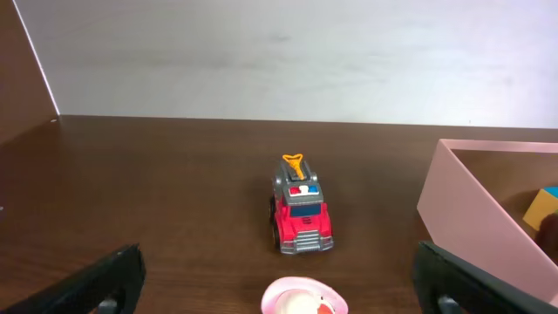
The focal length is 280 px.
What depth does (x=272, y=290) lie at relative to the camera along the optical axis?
229mm

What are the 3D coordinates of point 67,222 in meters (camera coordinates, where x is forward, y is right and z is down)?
(0.343, -0.261, 0.080)

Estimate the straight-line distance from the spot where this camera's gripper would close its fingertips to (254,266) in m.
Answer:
0.21

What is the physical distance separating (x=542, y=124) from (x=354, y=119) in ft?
1.28

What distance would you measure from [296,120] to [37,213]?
46.1cm

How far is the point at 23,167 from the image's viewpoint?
1.485 ft

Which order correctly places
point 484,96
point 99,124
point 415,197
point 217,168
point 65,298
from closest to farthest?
point 65,298 < point 415,197 < point 217,168 < point 484,96 < point 99,124

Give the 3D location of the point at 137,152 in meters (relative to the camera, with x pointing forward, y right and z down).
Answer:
(0.499, -0.253, -0.010)

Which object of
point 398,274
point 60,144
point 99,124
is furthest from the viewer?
point 99,124

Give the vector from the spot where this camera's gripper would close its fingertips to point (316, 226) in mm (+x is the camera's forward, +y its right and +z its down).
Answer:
(196, 38, 37)

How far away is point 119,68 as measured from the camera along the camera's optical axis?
1.957 feet

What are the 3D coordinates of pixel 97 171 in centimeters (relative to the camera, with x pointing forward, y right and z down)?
(44.5, -29.0, 2.2)

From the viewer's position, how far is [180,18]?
1.785 feet

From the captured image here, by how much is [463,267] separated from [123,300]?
9.6 cm

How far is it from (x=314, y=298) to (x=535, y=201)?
306mm

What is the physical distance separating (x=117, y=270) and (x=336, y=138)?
1.639 feet

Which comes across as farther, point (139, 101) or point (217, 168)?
point (139, 101)

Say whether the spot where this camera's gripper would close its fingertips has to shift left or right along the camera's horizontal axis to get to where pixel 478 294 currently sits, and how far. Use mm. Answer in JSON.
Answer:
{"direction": "right", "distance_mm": 47}

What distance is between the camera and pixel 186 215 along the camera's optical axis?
0.36 meters

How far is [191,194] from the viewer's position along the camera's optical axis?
39.7 centimetres

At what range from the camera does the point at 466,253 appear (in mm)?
256

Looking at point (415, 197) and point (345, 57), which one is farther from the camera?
point (345, 57)

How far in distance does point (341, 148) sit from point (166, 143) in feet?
1.06

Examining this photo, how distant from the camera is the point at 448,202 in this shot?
11.52 inches

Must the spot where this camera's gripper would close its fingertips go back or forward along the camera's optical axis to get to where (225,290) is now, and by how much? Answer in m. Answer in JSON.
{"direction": "forward", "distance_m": 0.172}

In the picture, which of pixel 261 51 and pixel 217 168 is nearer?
pixel 217 168

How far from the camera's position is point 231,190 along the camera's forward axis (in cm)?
40.4
